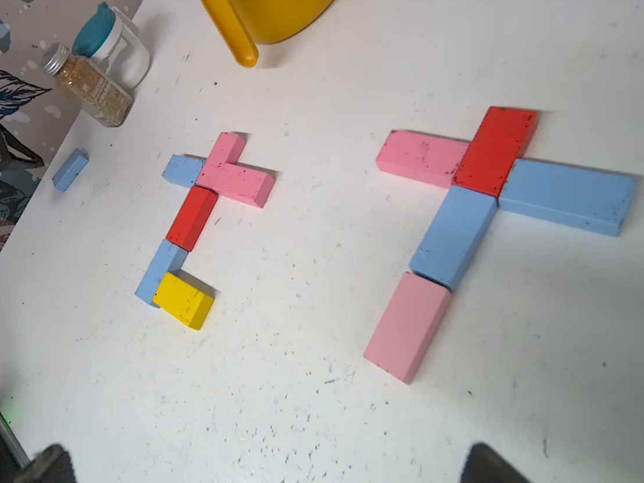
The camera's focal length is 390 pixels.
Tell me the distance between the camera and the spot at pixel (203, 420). The range from the camera to the spot at pixel (203, 420) is 12.0 inches.
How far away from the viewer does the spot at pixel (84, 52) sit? The estimated depth of the spot at pixel (84, 52) from the camera is 20.0 inches.
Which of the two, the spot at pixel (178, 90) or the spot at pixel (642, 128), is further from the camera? Of the spot at pixel (178, 90) and the spot at pixel (642, 128), the one sitting further away is the spot at pixel (178, 90).
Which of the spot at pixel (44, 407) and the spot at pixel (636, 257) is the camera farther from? In terms of distance to the camera, between the spot at pixel (44, 407) and the spot at pixel (636, 257) the larger belongs to the spot at pixel (44, 407).
